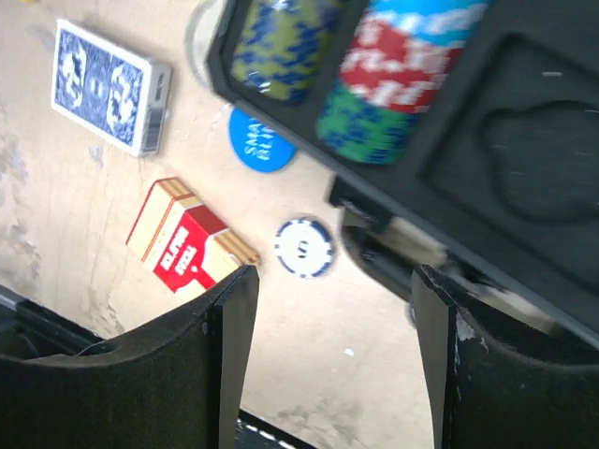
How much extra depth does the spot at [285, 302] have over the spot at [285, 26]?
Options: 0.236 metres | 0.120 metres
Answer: 0.120 metres
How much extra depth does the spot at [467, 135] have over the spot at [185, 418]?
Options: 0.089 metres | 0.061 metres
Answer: 0.089 metres
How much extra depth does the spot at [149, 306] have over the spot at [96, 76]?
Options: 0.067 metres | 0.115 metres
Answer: 0.067 metres
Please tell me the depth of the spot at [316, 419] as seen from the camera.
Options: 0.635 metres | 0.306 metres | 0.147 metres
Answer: 0.306 metres
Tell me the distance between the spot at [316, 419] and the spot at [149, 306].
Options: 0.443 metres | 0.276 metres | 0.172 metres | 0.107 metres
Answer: 0.172 metres
